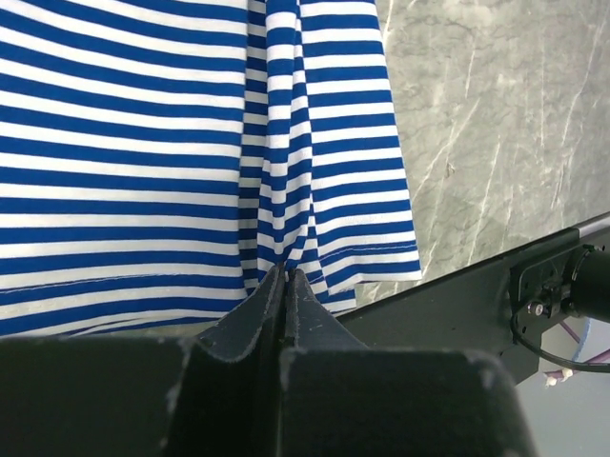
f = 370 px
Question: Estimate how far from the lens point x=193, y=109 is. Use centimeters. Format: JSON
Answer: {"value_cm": 15.7}

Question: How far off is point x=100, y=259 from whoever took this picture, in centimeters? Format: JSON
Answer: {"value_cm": 14.7}

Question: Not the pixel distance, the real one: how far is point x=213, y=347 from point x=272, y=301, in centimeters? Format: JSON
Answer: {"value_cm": 3.4}

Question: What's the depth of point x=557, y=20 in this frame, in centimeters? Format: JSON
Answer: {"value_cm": 28.8}

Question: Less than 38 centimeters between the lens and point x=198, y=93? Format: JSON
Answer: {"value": true}

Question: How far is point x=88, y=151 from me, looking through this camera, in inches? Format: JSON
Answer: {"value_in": 5.5}

